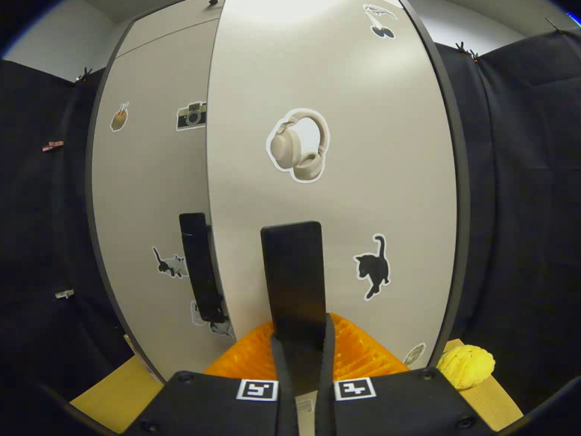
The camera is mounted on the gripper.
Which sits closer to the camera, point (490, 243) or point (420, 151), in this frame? point (420, 151)
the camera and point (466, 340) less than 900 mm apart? yes
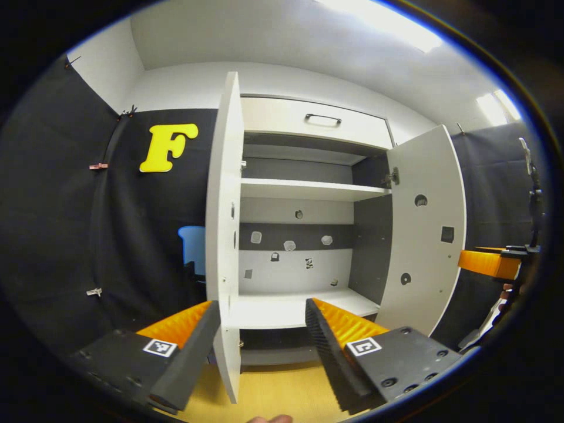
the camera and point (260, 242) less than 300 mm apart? no
